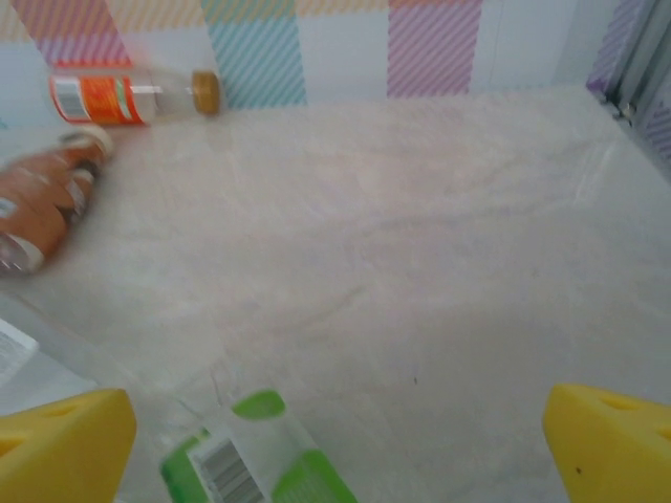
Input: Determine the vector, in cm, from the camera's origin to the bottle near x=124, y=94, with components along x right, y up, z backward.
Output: (-19.5, 14.9, -38.6)
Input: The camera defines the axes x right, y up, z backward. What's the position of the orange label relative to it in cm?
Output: (-21.8, 14.5, -38.8)
